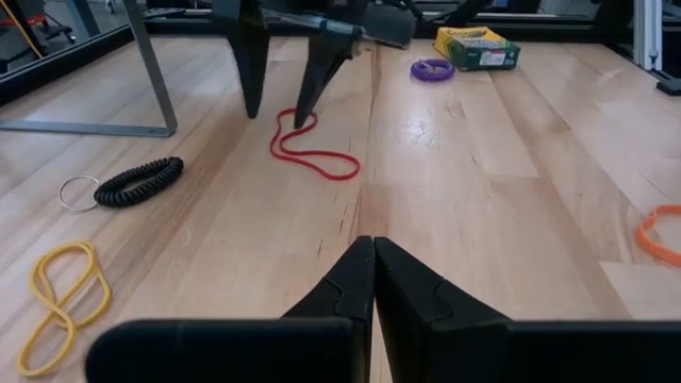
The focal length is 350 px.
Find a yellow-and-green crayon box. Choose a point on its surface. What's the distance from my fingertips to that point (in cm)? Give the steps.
Where the fingertips would meet: at (375, 254), depth ~ 11.0 cm
Yellow-and-green crayon box: at (476, 49), depth ~ 41.3 cm
Forward = object depth - fingertip depth = 41.3 - 11.0 = 30.3 cm
Right of the fingertips ~ 15.0 cm
Down from the fingertips ~ -19.4 cm
Total distance = sqrt(forward**2 + right**2 + down**2) = sqrt(30.3**2 + 15.0**2 + (-19.4)**2) = 39.0 cm
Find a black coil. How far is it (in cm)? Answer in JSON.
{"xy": [160, 173], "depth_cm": 24.8}
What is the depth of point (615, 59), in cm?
45.7
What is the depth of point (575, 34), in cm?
50.7
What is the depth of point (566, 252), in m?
0.199
